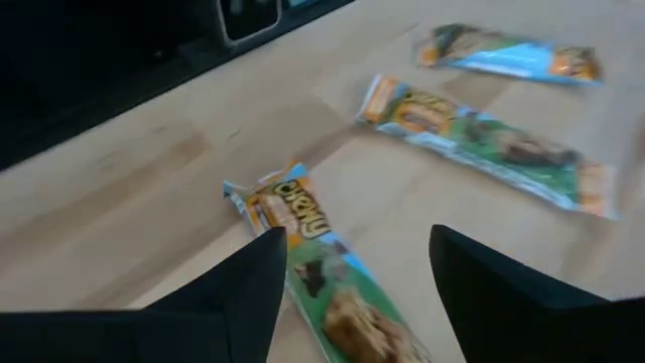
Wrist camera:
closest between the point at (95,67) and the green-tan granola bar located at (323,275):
green-tan granola bar located at (323,275)
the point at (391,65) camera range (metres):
0.222
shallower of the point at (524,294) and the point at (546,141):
point at (524,294)
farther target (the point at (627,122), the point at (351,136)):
point at (627,122)
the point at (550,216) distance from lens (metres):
0.172
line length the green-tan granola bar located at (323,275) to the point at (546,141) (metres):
0.148
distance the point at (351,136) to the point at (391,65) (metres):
0.072
